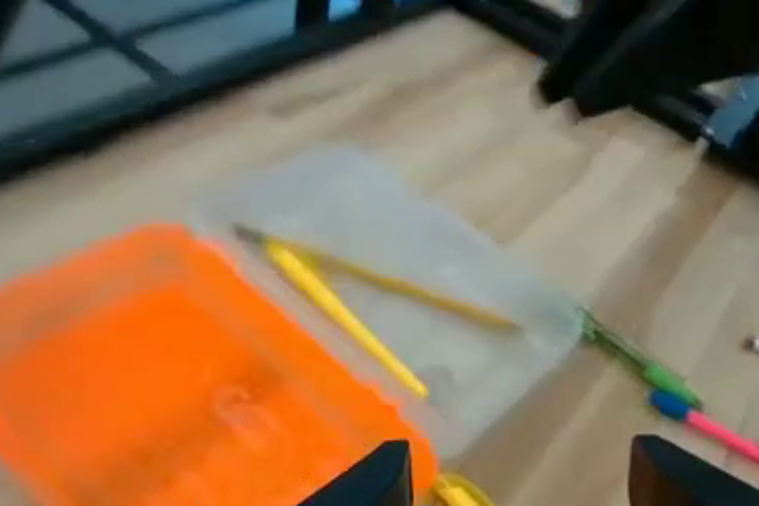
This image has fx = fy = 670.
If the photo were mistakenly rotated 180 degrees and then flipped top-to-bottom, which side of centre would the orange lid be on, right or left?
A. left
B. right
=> B
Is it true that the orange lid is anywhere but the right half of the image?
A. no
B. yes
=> B
